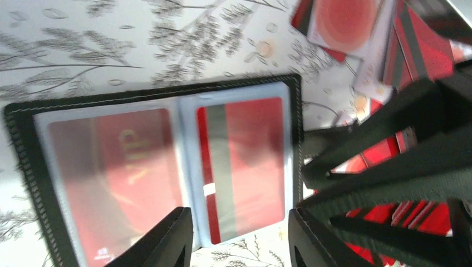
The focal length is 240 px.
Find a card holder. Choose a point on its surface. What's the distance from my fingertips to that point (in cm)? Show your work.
Where the fingertips would meet: pixel (241, 219), depth ≈ 9.5 cm
Card holder: pixel (132, 154), depth ≈ 12.2 cm
Ahead = object depth - fingertip depth = 12.2 - 9.5 = 2.7 cm
Right of the fingertips ≈ -5.5 cm
Down from the fingertips ≈ -2.3 cm
Total distance = √(ahead² + right² + down²) = √(2.7² + (-5.5)² + (-2.3)²) = 6.5 cm
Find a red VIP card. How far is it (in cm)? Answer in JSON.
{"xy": [241, 125], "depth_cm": 14.2}
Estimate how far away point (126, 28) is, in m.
0.118
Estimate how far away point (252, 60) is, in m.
0.146
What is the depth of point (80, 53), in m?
0.113
